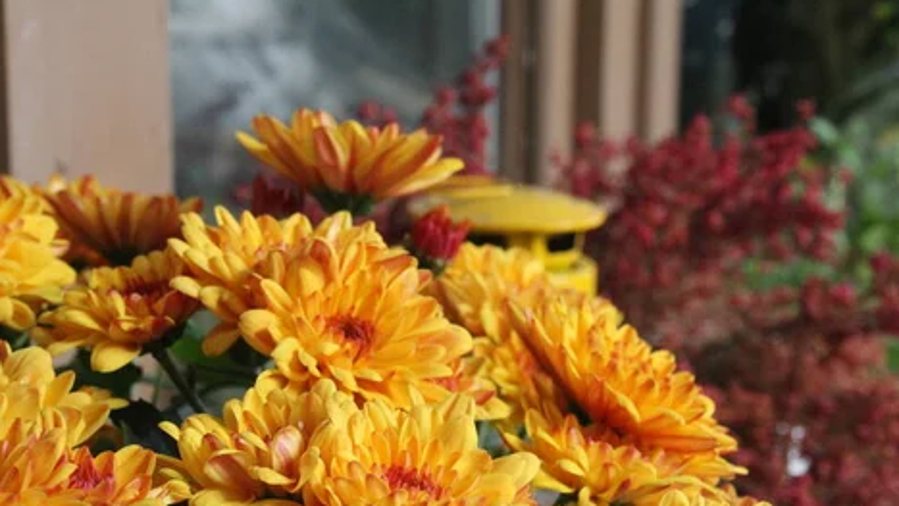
depth reading for the red berry cluster at x=468, y=108 ... 111.3 centimetres
